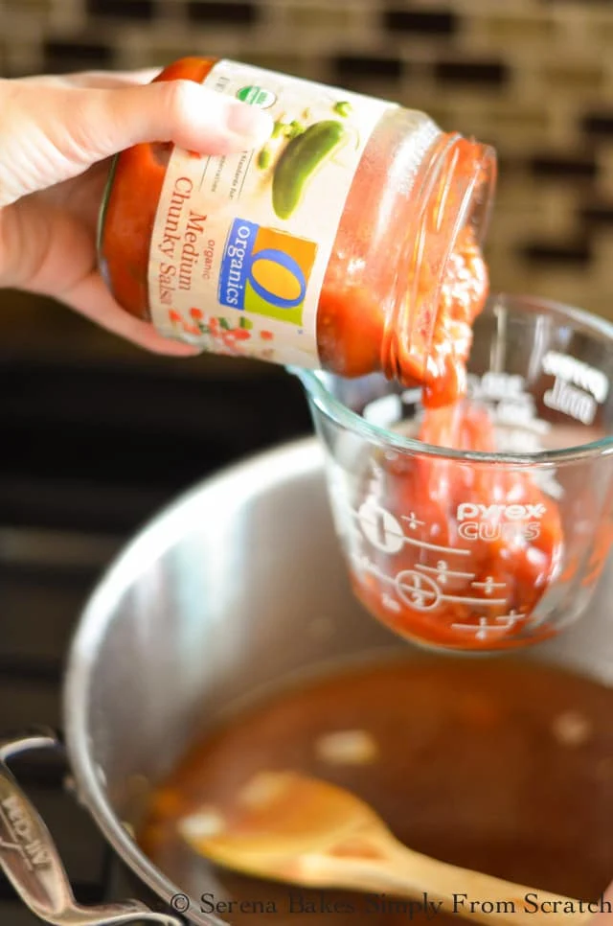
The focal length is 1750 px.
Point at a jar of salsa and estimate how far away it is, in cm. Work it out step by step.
Position in the image: (308, 236)
Edge pixels: (104, 201), (484, 265)
Apparent size = sqrt((484 - 104)^2 + (265 - 201)^2) = 385 px
True size ≈ 12.4 cm
Depth = focal length * true size / apparent size = 1750 * 12.4 / 385 = 56.4 cm
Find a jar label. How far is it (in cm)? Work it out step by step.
Position in the image: (258, 221)
Edge pixels: (206, 348), (312, 83)
Apparent size = sqrt((312 - 206)^2 + (348 - 83)^2) = 285 px
True size ≈ 9.1 cm
Depth = focal length * true size / apparent size = 1750 * 9.1 / 285 = 55.9 cm
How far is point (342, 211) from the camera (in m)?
0.55
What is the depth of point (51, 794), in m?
0.73
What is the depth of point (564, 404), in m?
0.68
